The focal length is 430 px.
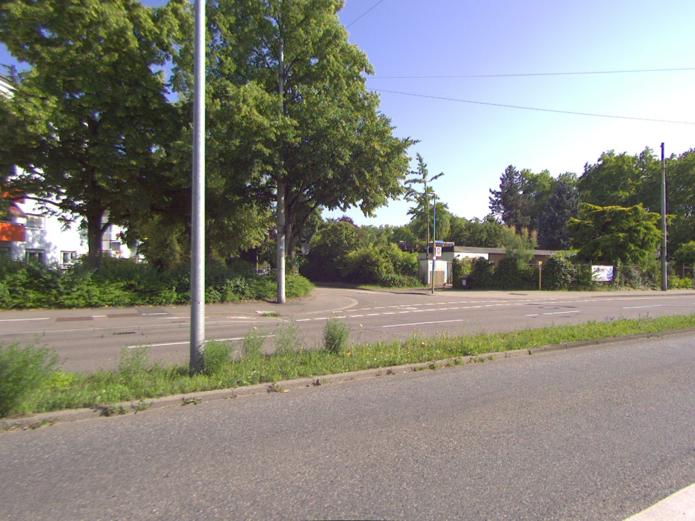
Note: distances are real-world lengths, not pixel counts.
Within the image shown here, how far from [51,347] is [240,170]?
28.8ft

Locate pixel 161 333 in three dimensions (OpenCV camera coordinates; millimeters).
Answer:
(-4411, 1672, 10206)

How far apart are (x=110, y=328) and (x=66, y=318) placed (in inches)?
85.1

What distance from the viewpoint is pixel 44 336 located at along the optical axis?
32.4ft

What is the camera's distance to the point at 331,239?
43.8 m

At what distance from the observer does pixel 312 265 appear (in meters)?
48.5

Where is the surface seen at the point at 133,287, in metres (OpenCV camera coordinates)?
(-7.94, 0.95, 15.95)

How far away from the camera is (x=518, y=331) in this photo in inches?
341

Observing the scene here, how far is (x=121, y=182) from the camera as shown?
18.8m

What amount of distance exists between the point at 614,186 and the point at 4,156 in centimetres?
8059

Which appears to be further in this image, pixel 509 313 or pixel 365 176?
pixel 365 176

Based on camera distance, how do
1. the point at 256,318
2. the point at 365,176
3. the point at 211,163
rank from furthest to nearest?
the point at 365,176 > the point at 211,163 > the point at 256,318

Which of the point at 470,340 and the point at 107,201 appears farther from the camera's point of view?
the point at 107,201

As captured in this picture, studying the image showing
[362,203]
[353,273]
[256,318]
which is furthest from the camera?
[353,273]

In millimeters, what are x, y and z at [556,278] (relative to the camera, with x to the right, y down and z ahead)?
(14351, 1225, 29164)

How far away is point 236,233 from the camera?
3109cm

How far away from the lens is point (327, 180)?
17197 mm

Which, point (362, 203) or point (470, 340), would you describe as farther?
point (362, 203)

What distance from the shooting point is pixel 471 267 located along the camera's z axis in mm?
32031

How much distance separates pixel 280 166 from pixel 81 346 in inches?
374

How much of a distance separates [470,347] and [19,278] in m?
14.7

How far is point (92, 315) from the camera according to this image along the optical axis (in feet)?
40.7

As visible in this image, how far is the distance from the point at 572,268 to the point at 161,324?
27879 millimetres
